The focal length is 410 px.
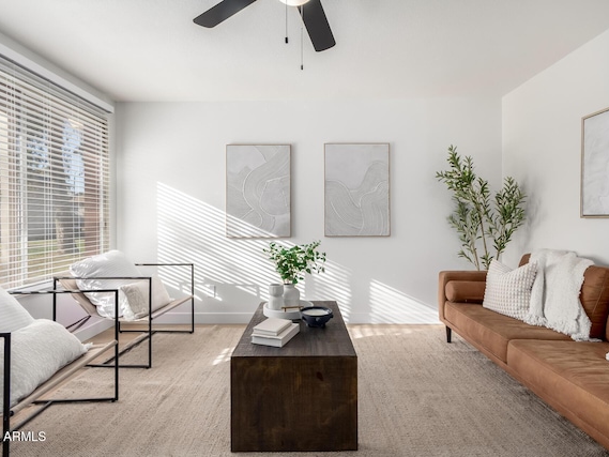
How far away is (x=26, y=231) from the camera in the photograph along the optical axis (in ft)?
10.9

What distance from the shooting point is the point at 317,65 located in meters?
3.59

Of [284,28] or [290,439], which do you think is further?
[284,28]

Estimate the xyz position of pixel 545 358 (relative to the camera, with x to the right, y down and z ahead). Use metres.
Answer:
(1.33, 0.72, 2.25)

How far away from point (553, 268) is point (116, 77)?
413 cm

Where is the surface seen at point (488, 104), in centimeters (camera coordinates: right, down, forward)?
(205, -138, 454)

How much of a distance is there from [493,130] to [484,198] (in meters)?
0.90

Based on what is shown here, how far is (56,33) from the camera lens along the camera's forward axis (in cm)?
302

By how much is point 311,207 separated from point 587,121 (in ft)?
8.65

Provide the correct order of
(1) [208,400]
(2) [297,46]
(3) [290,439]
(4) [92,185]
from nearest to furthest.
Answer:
1. (3) [290,439]
2. (1) [208,400]
3. (2) [297,46]
4. (4) [92,185]

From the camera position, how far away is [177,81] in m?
4.00

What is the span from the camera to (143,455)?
6.81 feet

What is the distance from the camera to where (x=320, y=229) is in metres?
4.61

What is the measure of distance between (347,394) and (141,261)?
343cm

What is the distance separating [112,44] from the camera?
3.18 metres

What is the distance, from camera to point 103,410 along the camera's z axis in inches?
101

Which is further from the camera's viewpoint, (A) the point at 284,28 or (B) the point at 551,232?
(B) the point at 551,232

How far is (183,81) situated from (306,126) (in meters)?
1.37

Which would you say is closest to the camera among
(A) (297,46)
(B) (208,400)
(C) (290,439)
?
(C) (290,439)

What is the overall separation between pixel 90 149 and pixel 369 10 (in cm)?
314

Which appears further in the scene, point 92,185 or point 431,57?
point 92,185

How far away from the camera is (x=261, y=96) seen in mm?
4502

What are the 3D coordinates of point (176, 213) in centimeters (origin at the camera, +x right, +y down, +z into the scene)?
(-145, -17, 469)
